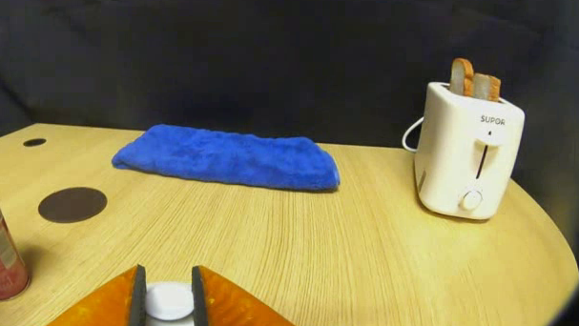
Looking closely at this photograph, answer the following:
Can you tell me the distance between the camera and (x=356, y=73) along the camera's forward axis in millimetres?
488

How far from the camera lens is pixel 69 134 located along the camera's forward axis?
54.1cm

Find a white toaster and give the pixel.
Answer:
(467, 151)

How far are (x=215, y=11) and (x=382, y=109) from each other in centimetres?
34.4

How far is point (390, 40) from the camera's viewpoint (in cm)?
44.8

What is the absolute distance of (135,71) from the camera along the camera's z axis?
507mm

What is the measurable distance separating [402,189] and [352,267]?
0.193 metres

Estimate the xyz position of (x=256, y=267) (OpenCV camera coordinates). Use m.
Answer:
(-0.024, 0.109, 0.268)

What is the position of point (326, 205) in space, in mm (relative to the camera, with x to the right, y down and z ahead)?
(50, 60, 385)

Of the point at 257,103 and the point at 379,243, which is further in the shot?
the point at 257,103

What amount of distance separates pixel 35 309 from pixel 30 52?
693 mm

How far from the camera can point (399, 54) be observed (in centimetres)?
45.9

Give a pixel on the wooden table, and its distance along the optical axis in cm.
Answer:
(390, 294), 24.3 cm

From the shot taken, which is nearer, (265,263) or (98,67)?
(265,263)

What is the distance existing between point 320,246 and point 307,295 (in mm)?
72

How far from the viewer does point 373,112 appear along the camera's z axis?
525mm

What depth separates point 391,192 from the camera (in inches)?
16.62

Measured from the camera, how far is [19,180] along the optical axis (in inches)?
13.24

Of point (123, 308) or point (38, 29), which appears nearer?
point (123, 308)

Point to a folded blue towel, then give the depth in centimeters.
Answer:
(226, 158), 45.6 centimeters
